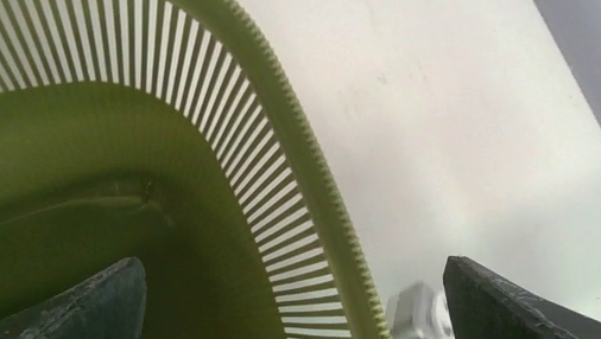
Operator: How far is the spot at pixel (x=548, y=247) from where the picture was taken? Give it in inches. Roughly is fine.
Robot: About 22 inches from the camera.
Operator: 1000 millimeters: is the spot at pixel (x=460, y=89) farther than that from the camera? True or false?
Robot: False
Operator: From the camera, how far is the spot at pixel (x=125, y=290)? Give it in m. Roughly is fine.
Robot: Looks like 0.13 meters.
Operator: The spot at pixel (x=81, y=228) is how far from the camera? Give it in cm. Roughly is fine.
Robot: I'd say 39 centimeters.
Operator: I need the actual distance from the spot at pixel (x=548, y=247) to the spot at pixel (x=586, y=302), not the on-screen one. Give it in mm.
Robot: Just about 75 millimeters.
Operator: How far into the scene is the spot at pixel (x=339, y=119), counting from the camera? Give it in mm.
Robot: Its depth is about 526 millimeters.
